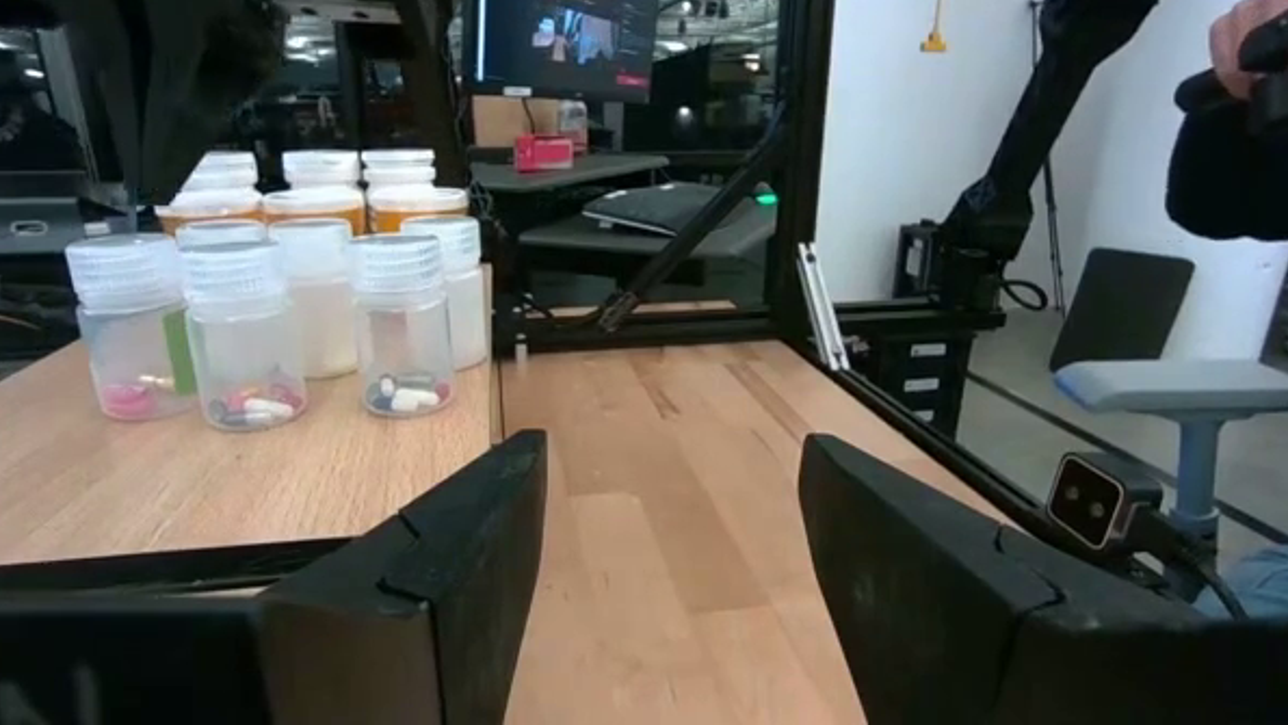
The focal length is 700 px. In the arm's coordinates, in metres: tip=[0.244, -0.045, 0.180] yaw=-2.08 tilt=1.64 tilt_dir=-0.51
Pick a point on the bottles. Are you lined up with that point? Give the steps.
Bottles: at (408, 332)
Where the gripper would land if lowered vertically: below the picture
Gap right in the picture ~ -0.083 m
Gap up in the picture ~ 0.139 m
Picture right, in the arm's axes = (cos(yaw), sin(yaw)) = (cos(-2.08), sin(-2.08)) = (-0.487, -0.873)
Picture up, in the arm's axes = (-sin(yaw), cos(yaw)) = (0.873, -0.487)
Move = gap right * picture right + gap up * picture up = -0.083 * (-0.487, -0.873) + 0.139 * (0.873, -0.487) = (0.162, 0.005) m
Goal = tip + move = (0.244, -0.045) + (0.162, 0.005) = (0.406, -0.040) m
Distance to move = sqrt(0.162**2 + 0.005**2) = 0.162 m
Lined up (within 0.02 m)? 0.162 >= 0.02, so no
